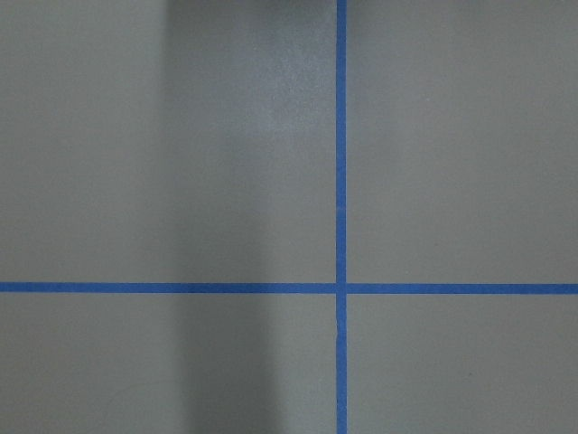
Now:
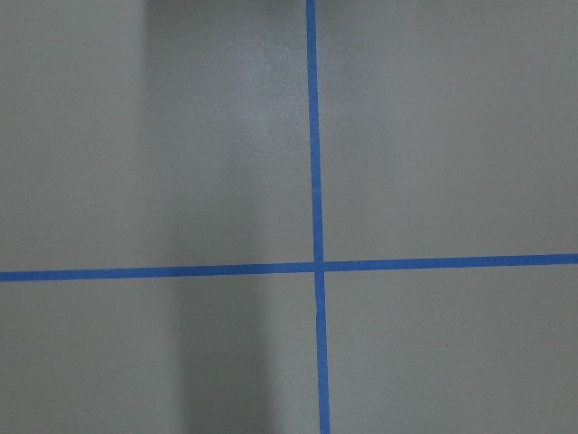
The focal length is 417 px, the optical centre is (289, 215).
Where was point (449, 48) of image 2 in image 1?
[485, 63]
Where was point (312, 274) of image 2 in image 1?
[333, 296]
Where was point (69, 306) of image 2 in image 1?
[78, 319]
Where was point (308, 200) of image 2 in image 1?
[332, 218]
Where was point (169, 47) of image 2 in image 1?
[190, 49]
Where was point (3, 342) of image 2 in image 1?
[8, 354]
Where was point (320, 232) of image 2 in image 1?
[343, 252]
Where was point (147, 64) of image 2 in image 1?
[166, 66]
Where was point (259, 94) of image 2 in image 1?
[284, 103]
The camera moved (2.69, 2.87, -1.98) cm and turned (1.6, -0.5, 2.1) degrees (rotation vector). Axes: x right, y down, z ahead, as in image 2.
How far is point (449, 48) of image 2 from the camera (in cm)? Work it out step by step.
In image 1: (485, 63)
Lens distortion: small
Without the rotation = (485, 63) rotated by (-1.6, 0.5, -2.1) degrees = (482, 68)
Disparity in x = 482 − 449 = 33 px
Pixels from centre = 482 − 289 = 193 px
Depth = (focal length × move right − pixels from centre × move ahead) ÷ disparity = (417 × 2.69 − 193 × (-1.98)) ÷ 33 = (1121.73 − (-382.14)) ÷ 33 = 1503.87 ÷ 33 = 45.6 cm
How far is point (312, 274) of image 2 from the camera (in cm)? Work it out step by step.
In image 1: (333, 296)
Lens distortion: small
Without the rotation = (333, 296) rotated by (-1.6, 0.5, -2.1) degrees = (340, 306)
Disparity in y = 306 − 274 = 32 px
Pixels from centre = 306 − 215 = 91 px
Depth = (focal length × move down − pixels from centre × move ahead) ÷ disparity = (417 × 2.87 − 91 × (-1.98)) ÷ 32 = (1196.79 − (-180.18)) ÷ 32 = 1376.97 ÷ 32 = 43.0 cm
